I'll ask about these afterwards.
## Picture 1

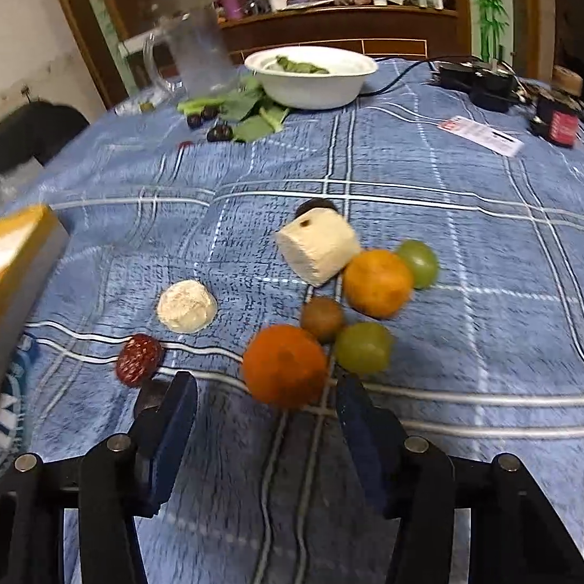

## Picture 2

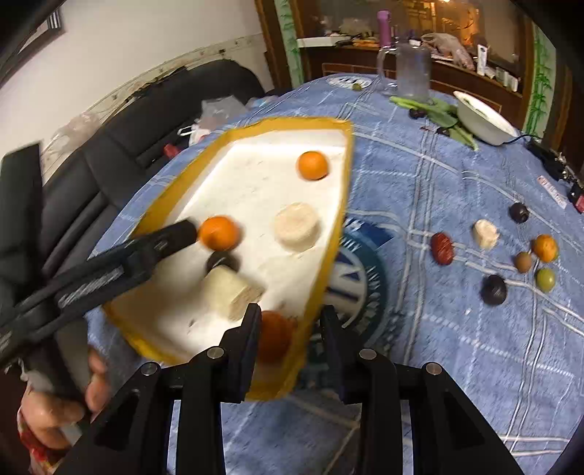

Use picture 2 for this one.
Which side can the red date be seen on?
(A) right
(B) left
(A)
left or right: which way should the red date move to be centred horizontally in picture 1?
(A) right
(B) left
(A)
